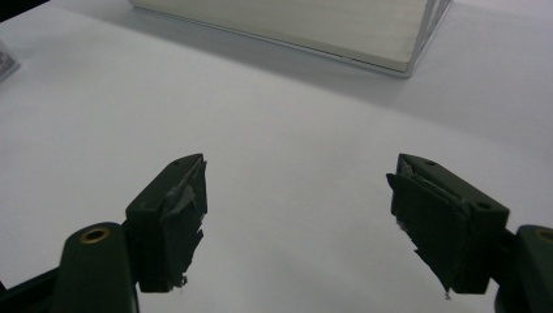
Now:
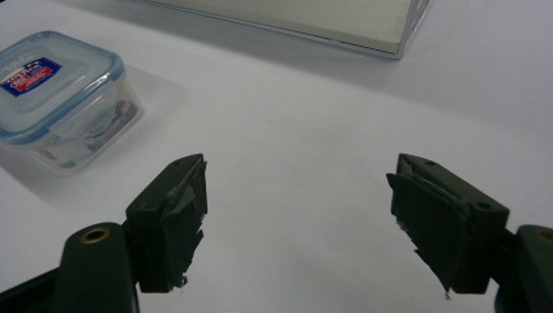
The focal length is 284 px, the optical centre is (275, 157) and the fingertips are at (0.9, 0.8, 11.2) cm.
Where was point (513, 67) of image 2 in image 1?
[518, 88]
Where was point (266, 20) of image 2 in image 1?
[281, 36]
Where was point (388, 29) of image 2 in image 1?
[398, 49]
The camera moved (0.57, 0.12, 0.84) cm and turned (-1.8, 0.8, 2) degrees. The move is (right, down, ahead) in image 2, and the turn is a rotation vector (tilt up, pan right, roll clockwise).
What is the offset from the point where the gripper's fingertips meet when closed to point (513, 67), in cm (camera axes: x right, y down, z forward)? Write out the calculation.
In image 1: (518, 88)
Lens distortion: small
Corrected for the turn = (518, 88) rotated by (1.8, -0.8, -2) degrees = (511, 71)
Parallax in y = 71 − 67 = 4 px, too small to triangulate
Depth by eye ≈ 21.3 cm
Right of the camera ≈ 18.0 cm
Down from the camera ≈ -6.8 cm
From the fingertips = (right, down, depth) − fingertips = (18.0, -6.8, 21.3) − (0.9, 0.8, 11.2) = (17.1, -7.6, 10.1) cm
Between the fingers? no
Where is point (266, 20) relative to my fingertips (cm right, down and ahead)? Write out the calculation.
In image 1: (281, 36)
Lens distortion: small
Corrected for the turn = (281, 36) rotated by (1.8, -0.8, -2) degrees = (273, 25)
Parallax in x = 273 − 266 = 7 px, too small to triangulate
Depth by eye ≈ 27.4 cm
Right of the camera = (x − centre x) × depth ÷ focal length = (266 − 275) × 27.4 ÷ 284 = -0.9 cm
Down from the camera = (y − centre y) × depth ÷ focal length = (20 − 157) × 27.4 ÷ 284 = -13.2 cm
From the fingertips = (right, down, depth) − fingertips = (-0.9, -13.2, 27.4) − (0.9, 0.8, 11.2) = (-1.8, -14.0, 16.2) cm
Between the fingers? no
